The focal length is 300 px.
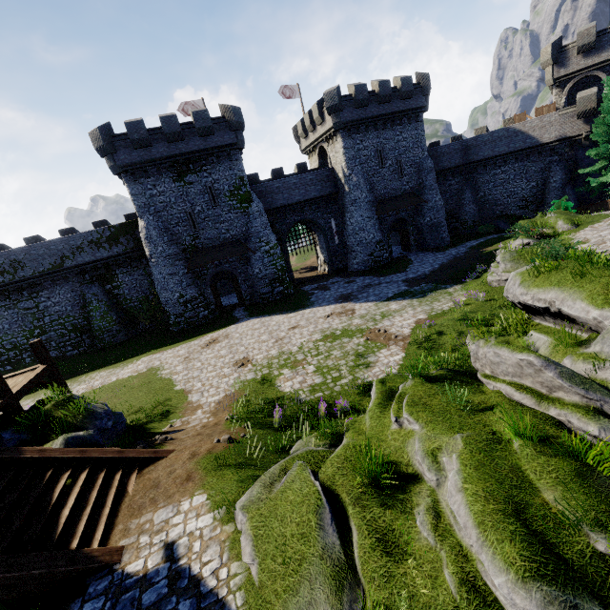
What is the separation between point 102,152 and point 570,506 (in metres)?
31.1

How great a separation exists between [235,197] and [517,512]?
2833 centimetres

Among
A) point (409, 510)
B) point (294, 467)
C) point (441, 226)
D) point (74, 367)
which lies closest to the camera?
point (409, 510)

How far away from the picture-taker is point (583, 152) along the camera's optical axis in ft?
96.2

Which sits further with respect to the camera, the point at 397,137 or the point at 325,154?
the point at 325,154

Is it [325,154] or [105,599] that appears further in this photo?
[325,154]

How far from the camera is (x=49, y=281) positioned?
27.2 metres

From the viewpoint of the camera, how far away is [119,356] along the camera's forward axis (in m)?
24.2

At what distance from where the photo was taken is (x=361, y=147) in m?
30.5

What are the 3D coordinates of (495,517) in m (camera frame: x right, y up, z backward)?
(2.52, -2.81, -4.04)

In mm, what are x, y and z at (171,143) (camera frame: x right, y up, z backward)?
(-10915, 13168, -24859)

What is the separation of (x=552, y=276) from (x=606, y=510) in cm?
748

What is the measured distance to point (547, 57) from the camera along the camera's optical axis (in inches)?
1222

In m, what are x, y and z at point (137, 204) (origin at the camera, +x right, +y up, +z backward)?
(-13.97, 8.40, -25.47)

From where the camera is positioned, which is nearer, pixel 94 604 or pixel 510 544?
pixel 510 544

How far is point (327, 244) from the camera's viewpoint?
34.8m

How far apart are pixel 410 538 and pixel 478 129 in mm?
45266

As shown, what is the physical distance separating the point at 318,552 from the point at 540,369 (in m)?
5.46

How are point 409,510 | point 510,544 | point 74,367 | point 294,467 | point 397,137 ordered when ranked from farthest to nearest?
point 397,137 > point 74,367 > point 294,467 > point 409,510 > point 510,544

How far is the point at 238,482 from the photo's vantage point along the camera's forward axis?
23.4 feet

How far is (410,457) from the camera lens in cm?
603

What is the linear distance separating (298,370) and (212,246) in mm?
17425

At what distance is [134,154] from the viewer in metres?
24.2
